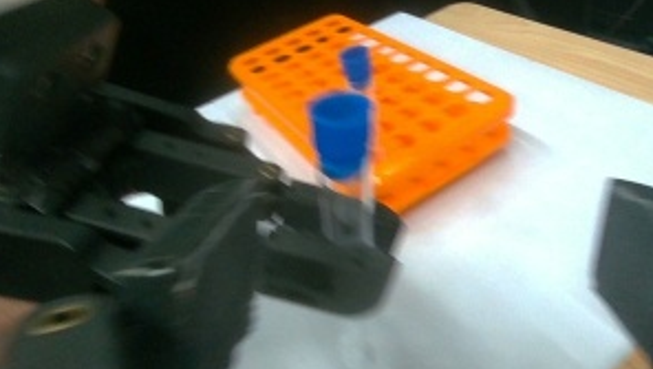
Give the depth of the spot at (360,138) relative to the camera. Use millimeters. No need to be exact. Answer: 121
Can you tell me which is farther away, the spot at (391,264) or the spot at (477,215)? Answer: spot at (477,215)
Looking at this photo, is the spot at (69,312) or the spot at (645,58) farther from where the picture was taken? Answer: spot at (645,58)
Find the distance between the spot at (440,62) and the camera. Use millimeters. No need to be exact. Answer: 361
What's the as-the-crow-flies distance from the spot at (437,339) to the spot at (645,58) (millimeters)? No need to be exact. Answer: 357
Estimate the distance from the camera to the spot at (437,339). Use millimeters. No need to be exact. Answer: 246
